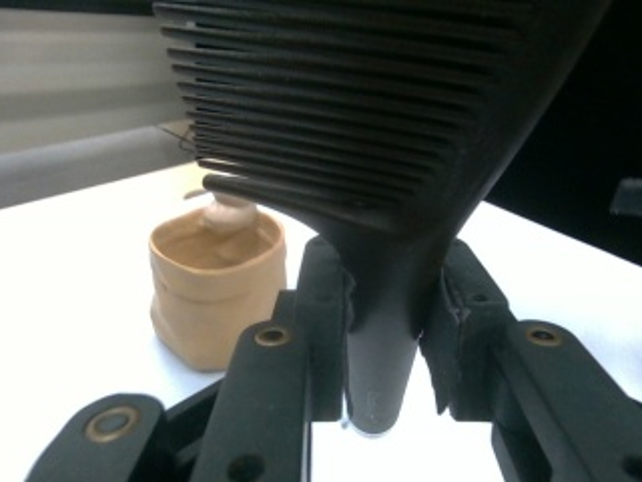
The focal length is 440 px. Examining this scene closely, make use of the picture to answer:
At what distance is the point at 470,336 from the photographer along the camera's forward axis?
0.075 meters

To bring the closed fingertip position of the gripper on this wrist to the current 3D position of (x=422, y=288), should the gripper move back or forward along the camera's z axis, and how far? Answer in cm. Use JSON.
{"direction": "back", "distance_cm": 2.6}

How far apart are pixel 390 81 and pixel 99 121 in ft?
5.350

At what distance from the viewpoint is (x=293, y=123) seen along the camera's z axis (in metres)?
0.073

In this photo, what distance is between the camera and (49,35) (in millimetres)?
1236

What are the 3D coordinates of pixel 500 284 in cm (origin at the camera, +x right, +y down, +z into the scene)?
(16.3, 3.9, 38.8)

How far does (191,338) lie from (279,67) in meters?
0.204

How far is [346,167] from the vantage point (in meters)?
0.075

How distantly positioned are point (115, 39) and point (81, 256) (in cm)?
130.0

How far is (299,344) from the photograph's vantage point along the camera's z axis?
0.068 m

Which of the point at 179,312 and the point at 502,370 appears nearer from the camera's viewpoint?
the point at 502,370

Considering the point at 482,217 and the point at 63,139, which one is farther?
the point at 63,139

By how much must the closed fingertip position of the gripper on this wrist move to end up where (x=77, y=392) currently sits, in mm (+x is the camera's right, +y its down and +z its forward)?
(-146, 74, 126)

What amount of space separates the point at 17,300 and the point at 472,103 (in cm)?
31.9

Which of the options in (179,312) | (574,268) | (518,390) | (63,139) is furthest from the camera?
(63,139)

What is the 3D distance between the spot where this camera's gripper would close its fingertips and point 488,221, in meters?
0.416

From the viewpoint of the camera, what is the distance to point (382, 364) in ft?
0.357

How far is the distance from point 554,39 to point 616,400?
0.047 metres

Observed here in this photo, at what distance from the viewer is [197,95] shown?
3.01 inches

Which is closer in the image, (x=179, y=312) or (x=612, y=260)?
(x=179, y=312)

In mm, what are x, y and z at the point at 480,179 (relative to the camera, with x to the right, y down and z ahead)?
(26, -10, 69)

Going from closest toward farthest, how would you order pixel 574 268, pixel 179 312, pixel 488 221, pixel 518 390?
pixel 518 390
pixel 179 312
pixel 574 268
pixel 488 221

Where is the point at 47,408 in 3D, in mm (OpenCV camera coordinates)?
(-140, 86, 229)

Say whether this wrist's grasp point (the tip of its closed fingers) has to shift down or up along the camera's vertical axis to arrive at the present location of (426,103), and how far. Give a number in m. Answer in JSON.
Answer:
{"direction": "up", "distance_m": 0.028}

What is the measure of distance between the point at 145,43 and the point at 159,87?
6.18 inches

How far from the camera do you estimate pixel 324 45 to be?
0.064m

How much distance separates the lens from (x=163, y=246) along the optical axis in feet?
0.827
